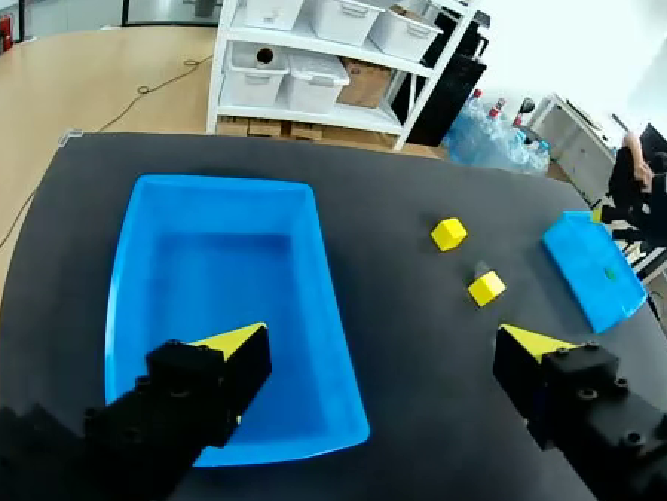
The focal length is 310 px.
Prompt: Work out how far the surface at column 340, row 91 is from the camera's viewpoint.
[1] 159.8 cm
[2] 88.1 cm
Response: 1

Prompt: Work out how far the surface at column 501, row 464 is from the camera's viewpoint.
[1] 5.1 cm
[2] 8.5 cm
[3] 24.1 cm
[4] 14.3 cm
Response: 3

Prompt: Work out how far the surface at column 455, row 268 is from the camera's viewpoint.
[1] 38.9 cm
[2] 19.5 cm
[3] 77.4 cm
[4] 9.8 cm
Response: 1

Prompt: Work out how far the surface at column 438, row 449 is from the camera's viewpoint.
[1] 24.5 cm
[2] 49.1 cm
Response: 1

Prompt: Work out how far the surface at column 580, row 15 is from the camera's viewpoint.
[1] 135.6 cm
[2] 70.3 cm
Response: 1

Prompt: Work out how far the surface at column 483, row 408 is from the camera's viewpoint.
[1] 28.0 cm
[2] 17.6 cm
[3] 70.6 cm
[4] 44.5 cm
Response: 1

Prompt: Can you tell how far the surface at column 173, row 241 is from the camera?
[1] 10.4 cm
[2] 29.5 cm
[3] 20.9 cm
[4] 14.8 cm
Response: 2

